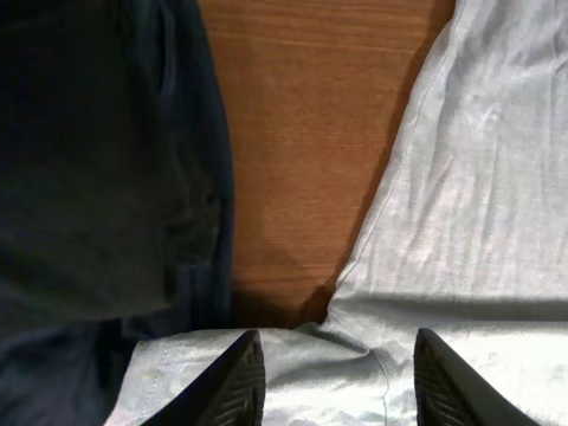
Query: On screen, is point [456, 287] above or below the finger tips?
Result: Point [456, 287] appears above the finger tips in the 2D image.
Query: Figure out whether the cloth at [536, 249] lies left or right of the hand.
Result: I'd say right.
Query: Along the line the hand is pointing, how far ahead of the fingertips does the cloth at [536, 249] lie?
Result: Approx. 0.151 m.
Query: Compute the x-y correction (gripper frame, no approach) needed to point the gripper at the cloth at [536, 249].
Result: It's 0.132 m to the right and 0.063 m down.
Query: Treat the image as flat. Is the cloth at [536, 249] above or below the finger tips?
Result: The cloth at [536, 249] appears above the finger tips in the image.
